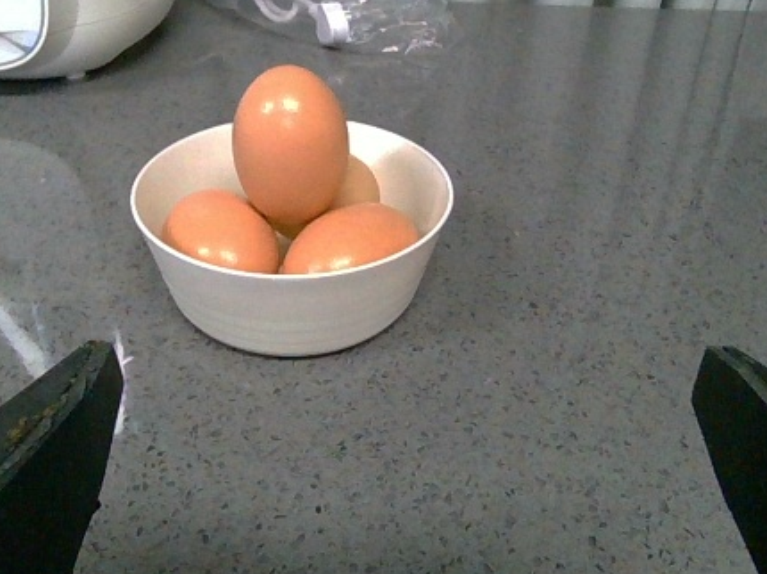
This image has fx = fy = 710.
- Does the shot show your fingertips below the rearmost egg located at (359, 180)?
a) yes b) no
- a)
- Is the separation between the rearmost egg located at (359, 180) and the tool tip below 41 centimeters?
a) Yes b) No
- a)
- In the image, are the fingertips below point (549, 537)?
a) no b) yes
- a)
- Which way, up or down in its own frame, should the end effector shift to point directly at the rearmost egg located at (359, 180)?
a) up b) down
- b)
